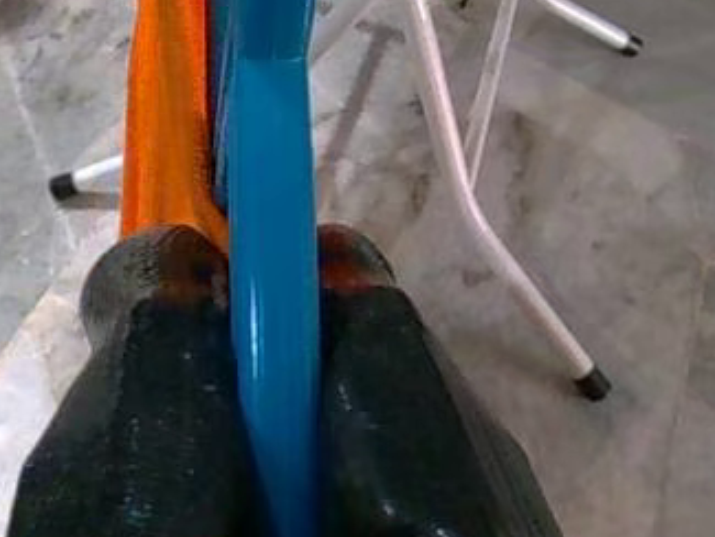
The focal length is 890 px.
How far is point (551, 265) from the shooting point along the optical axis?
1.004 m

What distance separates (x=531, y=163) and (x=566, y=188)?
0.161ft

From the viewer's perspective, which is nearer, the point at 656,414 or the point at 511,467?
the point at 511,467

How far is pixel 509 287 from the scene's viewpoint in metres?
0.886

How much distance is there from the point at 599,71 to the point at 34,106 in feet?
2.358

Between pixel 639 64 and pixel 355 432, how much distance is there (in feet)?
4.128

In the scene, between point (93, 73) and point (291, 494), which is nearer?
point (291, 494)

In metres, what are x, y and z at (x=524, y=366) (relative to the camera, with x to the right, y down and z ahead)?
(0.161, 0.096, 0.925)

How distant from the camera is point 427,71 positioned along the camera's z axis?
2.455ft

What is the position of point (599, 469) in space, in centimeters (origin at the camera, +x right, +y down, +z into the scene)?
(22.0, 18.6, 87.9)

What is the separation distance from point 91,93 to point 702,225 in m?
0.722

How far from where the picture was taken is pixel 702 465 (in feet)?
2.964

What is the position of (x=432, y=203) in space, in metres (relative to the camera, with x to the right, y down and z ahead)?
(0.080, -0.073, 1.027)

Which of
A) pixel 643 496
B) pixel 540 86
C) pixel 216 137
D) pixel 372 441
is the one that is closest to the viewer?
pixel 372 441

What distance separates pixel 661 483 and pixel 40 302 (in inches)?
24.20

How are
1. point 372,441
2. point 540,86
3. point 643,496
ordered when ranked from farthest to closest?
point 540,86 > point 643,496 > point 372,441

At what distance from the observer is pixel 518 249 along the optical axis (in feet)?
3.304

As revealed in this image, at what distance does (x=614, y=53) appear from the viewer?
1.238 meters

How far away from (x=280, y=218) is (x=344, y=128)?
1011mm

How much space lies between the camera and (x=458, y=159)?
819mm

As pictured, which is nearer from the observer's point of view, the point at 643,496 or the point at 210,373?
the point at 210,373

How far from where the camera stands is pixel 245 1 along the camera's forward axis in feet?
0.265

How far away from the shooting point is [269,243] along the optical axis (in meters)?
0.071
